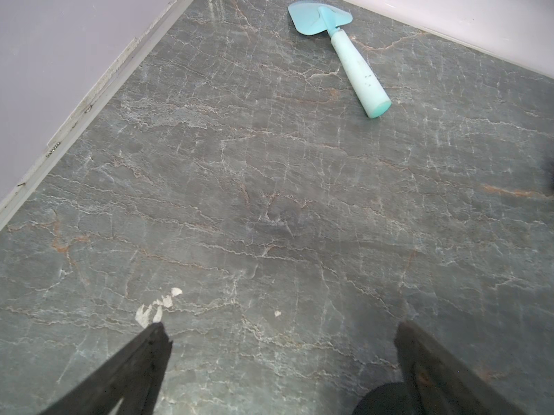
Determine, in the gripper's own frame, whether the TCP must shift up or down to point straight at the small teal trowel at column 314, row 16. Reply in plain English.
For pointing at the small teal trowel at column 314, row 16, the required vertical shift in the gripper's frame is up.
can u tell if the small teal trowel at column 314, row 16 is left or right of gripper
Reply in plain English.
Relative to the end effector, the small teal trowel at column 314, row 16 falls on the right.
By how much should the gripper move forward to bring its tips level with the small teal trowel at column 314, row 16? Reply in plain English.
Measured along the approach axis, the fingertips are short of the small teal trowel at column 314, row 16 by 28.5 cm.
